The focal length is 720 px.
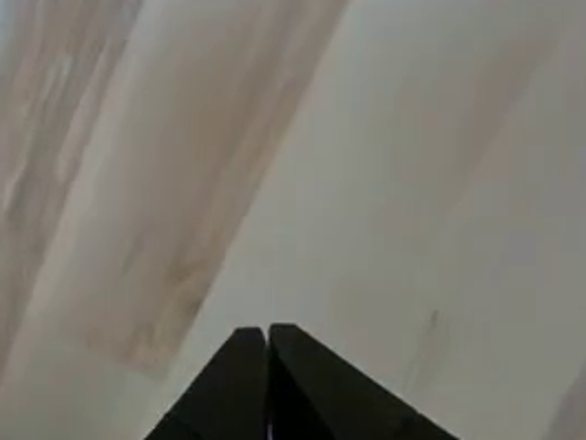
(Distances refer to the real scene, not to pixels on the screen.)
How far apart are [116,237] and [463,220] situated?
87 millimetres

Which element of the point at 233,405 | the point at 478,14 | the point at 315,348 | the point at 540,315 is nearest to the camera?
the point at 233,405

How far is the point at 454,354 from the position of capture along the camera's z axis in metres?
0.189

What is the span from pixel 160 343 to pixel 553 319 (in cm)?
10.1

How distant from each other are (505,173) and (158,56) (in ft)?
0.283

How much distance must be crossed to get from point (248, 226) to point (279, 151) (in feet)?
0.069

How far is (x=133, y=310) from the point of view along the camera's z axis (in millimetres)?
191

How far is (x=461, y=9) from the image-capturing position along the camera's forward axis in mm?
164

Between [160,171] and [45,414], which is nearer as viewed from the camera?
[160,171]

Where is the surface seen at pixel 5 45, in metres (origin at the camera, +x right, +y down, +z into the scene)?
(-0.072, -0.044, 0.171)

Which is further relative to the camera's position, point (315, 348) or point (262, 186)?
point (262, 186)

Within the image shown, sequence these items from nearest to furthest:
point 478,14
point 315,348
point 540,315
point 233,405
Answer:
point 233,405, point 315,348, point 478,14, point 540,315

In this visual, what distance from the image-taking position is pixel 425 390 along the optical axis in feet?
0.632

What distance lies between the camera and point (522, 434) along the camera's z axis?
0.194 meters

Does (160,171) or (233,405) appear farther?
(160,171)

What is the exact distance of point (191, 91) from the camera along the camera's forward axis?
0.566ft

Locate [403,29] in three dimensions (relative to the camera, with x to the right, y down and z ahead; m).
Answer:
(0.024, -0.043, 0.166)

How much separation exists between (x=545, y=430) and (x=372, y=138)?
89 millimetres

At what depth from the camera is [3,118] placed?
17.7 centimetres

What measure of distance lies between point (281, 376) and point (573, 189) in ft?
0.366

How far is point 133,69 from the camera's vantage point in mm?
172

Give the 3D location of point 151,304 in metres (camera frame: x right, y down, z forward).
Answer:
(-0.039, 0.023, 0.190)

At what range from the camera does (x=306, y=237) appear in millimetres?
182
